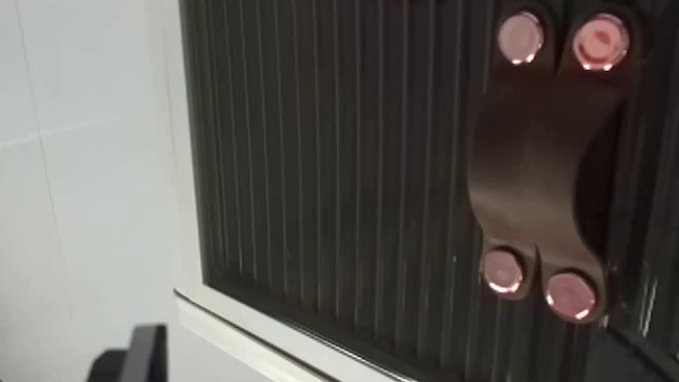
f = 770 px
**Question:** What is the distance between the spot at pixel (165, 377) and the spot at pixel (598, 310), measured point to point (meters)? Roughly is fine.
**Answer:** 0.15 m

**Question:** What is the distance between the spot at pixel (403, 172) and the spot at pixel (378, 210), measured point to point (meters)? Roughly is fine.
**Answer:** 0.02 m

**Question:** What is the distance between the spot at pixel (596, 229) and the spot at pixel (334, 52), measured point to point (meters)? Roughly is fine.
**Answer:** 0.12 m

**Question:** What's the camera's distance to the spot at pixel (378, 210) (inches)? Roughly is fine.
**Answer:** 12 in

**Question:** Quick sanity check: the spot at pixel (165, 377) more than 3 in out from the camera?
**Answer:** yes

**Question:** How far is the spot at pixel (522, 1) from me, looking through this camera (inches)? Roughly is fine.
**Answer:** 9 in

